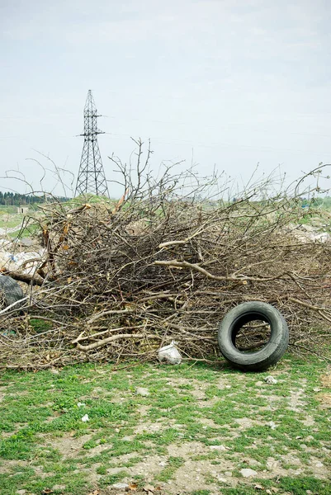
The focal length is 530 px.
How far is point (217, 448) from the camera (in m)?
4.395
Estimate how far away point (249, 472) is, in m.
3.967
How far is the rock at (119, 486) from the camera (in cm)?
377.2
